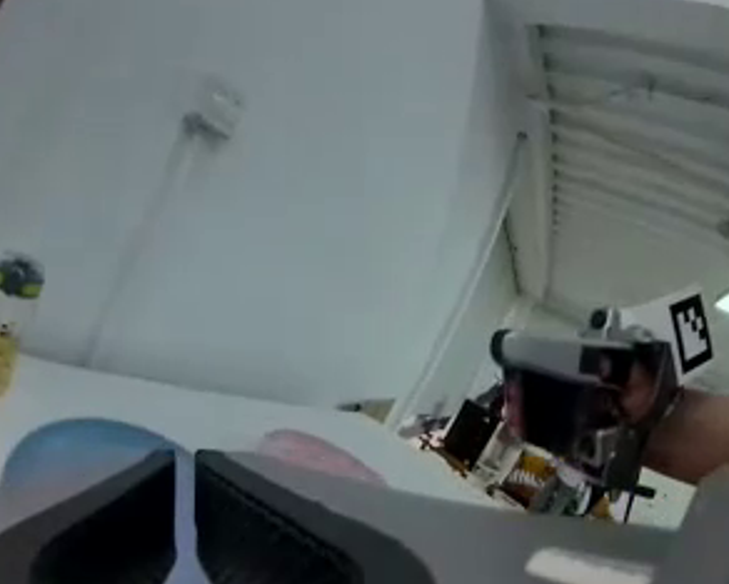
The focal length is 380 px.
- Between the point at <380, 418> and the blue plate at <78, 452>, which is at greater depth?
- The point at <380, 418>.
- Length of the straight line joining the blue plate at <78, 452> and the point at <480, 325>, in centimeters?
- 388.9 centimeters.
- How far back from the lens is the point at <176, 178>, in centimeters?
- 54.1 centimeters.
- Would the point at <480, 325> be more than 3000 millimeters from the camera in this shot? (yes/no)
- Yes.
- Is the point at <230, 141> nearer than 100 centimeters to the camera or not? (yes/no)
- Yes.
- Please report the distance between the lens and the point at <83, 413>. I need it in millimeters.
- 379 millimeters.
